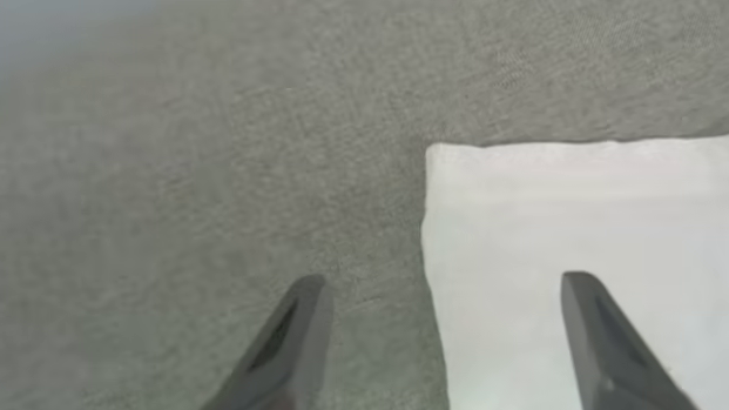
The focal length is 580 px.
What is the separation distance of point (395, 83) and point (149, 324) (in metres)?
0.100

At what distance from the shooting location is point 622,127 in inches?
6.68

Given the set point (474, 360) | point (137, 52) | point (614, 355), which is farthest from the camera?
point (137, 52)

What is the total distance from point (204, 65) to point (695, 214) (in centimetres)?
15.7

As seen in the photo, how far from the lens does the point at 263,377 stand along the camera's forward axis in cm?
8.6

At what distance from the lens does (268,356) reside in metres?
0.090

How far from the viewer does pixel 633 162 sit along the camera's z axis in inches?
6.50

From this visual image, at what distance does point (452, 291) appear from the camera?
16.2cm

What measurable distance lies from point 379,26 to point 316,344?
0.402ft

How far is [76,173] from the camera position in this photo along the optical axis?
0.184 meters

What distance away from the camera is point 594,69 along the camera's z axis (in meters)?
0.176

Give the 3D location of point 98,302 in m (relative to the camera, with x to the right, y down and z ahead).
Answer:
(-0.074, 0.028, 0.172)

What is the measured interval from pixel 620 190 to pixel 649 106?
0.031 meters

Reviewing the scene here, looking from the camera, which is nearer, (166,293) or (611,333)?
(611,333)

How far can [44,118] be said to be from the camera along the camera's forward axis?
0.625ft

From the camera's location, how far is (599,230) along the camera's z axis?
0.532ft

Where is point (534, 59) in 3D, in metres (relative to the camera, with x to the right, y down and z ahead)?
(0.054, -0.047, 0.179)

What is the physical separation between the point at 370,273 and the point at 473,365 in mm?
39

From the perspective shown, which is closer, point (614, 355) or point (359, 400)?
point (614, 355)

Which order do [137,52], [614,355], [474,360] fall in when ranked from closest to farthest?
[614,355] → [474,360] → [137,52]

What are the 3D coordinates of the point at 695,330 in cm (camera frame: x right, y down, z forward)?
(9.5, 3.6, 15.0)

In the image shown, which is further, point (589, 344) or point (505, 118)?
point (505, 118)

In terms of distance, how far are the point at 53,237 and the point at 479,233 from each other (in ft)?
0.404
